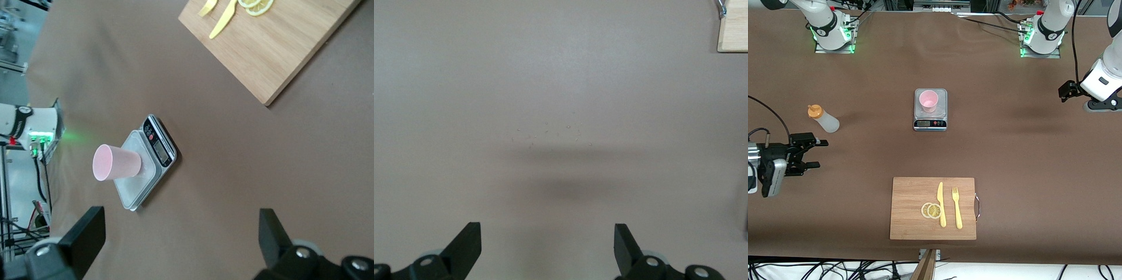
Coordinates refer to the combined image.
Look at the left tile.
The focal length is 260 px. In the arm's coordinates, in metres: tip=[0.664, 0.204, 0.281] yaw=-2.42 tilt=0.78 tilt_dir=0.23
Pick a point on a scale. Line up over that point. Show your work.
Scale: at (145, 172)
Where the gripper would land: (323, 191)
Error right in the picture ≈ -0.363 m
Error up in the picture ≈ 0.034 m
Picture right, in the arm's axes = (cos(yaw), sin(yaw)) = (cos(-2.42), sin(-2.42)) = (-0.751, -0.661)
Picture up, in the arm's axes = (-sin(yaw), cos(yaw)) = (0.661, -0.751)
Move = error right × picture right + error up × picture up = -0.363 × (-0.751, -0.661) + 0.034 × (0.661, -0.751) = (0.295, 0.214) m
New position = tip + move = (0.664, 0.204) + (0.295, 0.214) = (0.959, 0.418) m
Length of the move = √(0.295² + 0.214²) = 0.364 m
Already lined up (within 0.02 m)? 0.364 ≥ 0.02, so no
